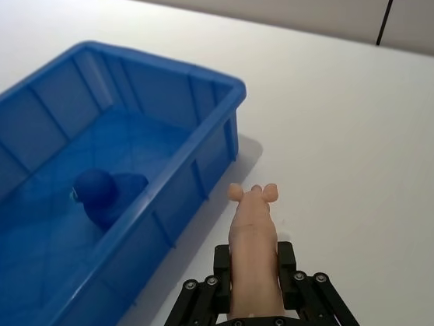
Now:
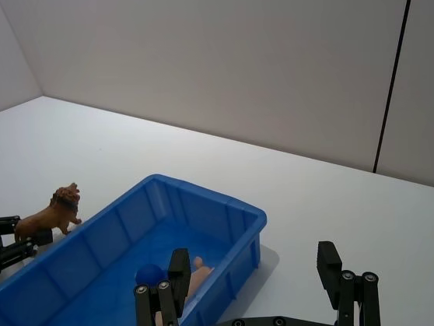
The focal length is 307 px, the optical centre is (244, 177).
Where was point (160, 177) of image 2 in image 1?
[95, 46]
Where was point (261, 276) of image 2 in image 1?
[241, 171]
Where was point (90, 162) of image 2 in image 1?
[8, 45]
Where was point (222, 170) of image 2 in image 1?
[186, 49]
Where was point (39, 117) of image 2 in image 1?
out of view
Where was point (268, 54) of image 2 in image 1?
out of view
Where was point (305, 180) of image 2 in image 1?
[291, 56]
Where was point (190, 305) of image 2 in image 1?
[137, 203]
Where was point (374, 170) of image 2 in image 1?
[377, 42]
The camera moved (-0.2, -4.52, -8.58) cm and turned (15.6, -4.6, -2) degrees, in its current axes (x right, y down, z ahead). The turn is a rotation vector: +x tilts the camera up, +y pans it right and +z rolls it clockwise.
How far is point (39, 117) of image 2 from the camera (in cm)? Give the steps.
Same point in image 1: out of view, so can't triangulate
Estimated depth ≈ 79.3 cm
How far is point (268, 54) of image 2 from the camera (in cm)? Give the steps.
Same point in image 1: out of view, so can't triangulate
Estimated depth ≈ 48.7 cm
